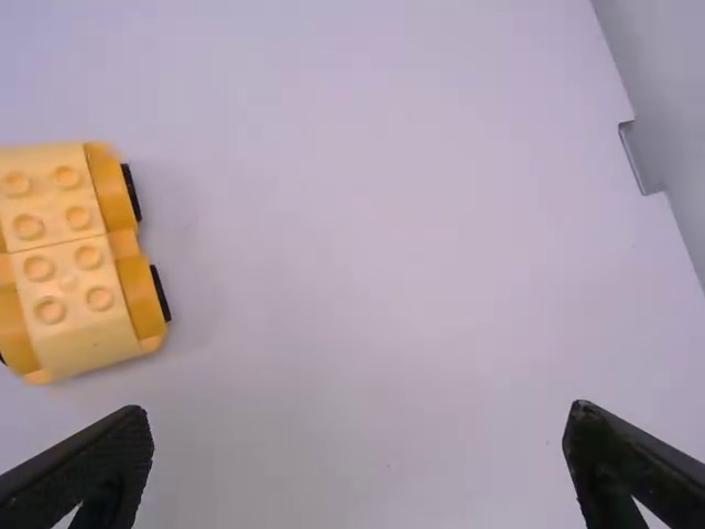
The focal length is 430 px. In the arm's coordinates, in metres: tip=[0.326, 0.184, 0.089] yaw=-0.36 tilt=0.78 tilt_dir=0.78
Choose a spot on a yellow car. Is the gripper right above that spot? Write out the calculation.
Yellow car: pixel (72, 259)
Going straight down, the gripper lands at: (258, 399)
Gap right in the picture ≈ -0.078 m
Gap up in the picture ≈ 0.053 m
Picture right, in the arm's axes = (cos(yaw), sin(yaw)) = (cos(-0.36), sin(-0.36)) = (0.936, -0.352)
Picture up, in the arm's axes = (-sin(yaw), cos(yaw)) = (0.352, 0.936)
Move = gap right × picture right + gap up × picture up = -0.078 × (0.936, -0.352) + 0.053 × (0.352, 0.936) = (-0.054, 0.077) m
New position = tip + move = (0.326, 0.184) + (-0.054, 0.077) = (0.272, 0.261) m
Length of the move = √((-0.054)² + 0.077²) = 0.094 m
Lined up (within 0.02 m)? 0.094 ≥ 0.02, so no
